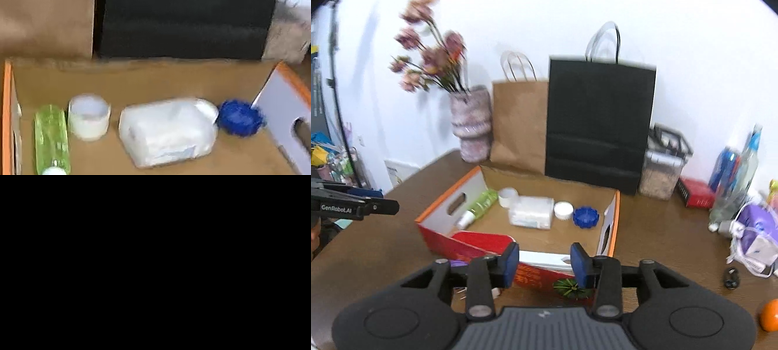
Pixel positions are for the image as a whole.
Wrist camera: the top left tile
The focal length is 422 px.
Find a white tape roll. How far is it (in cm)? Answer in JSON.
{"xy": [89, 117], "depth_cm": 44.1}
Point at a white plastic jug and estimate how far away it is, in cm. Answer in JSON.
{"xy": [168, 134], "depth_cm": 41.3}
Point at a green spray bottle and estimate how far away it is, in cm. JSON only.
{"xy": [52, 145], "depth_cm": 40.1}
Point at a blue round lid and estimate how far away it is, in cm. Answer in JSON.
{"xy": [241, 118], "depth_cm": 47.2}
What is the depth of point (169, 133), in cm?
41.3
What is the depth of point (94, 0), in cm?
56.3
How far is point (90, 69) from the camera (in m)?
0.454
